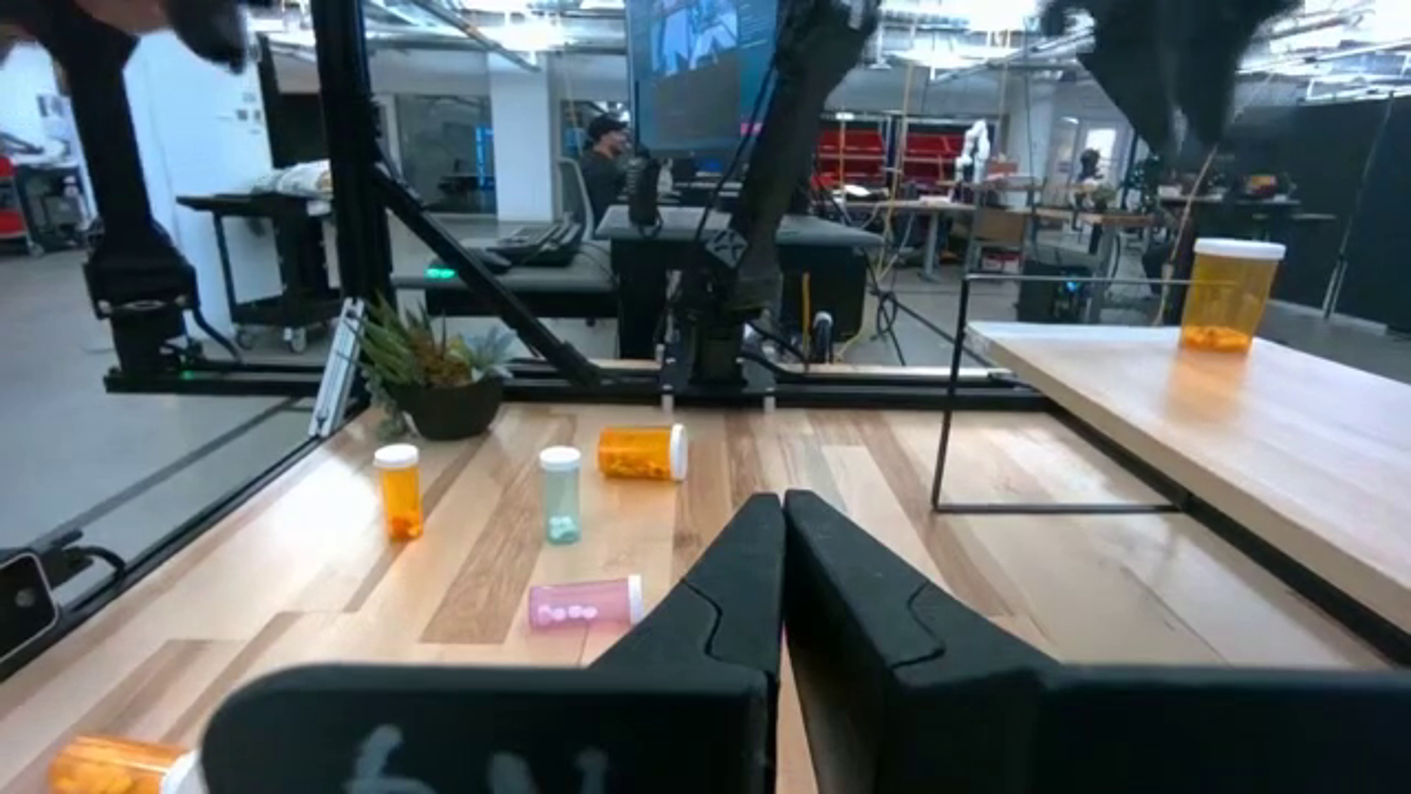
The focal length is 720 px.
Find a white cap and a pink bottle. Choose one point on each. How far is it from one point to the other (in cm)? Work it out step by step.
White cap: at (1242, 250), depth ≈ 42.8 cm
Pink bottle: at (589, 603), depth ≈ 42.8 cm
Gap across the image ≈ 44.8 cm
Depth gap = 42.8 − 42.8 = 0.0 cm
Distance = √(gap across the image² + depth gap²) = √(44.8² + 0.0²) = 44.8 cm
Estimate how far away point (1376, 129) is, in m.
3.729
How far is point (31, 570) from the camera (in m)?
0.380
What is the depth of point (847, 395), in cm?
79.8
